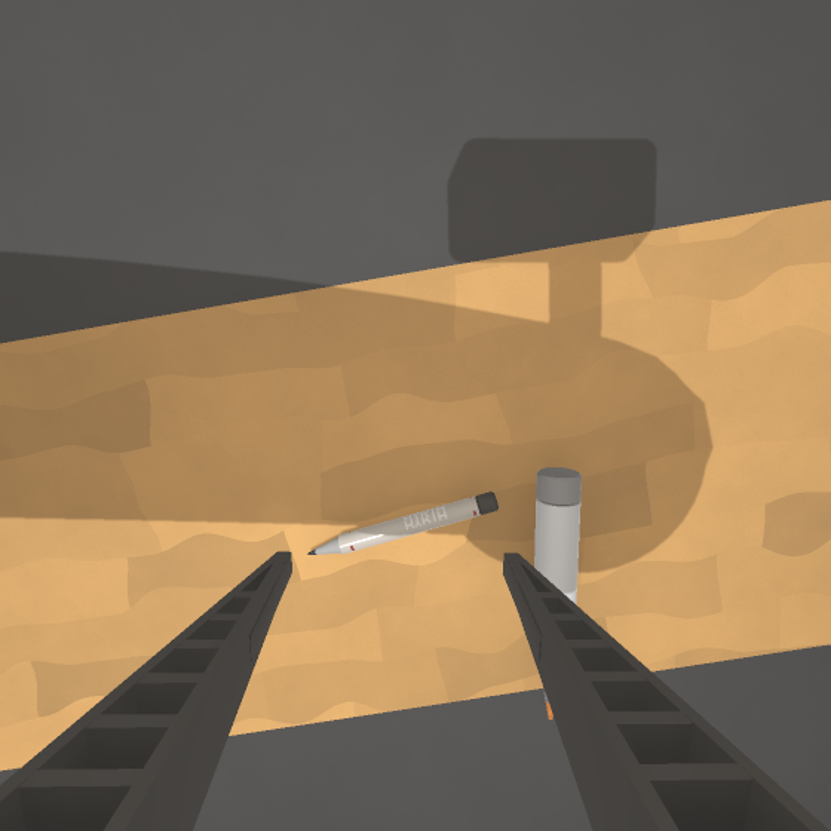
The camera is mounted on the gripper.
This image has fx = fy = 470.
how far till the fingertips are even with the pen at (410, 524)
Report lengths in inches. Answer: Approx. 2.2 in.
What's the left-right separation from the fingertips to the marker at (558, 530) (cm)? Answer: Just about 6.7 cm right.
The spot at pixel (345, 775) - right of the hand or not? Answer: Nope.
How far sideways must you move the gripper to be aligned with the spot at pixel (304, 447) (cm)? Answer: My estimate is 4.2 cm left.
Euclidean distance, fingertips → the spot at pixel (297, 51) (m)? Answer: About 0.199 m.
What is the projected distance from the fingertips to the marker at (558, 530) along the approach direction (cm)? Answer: About 4.4 cm, forward only.
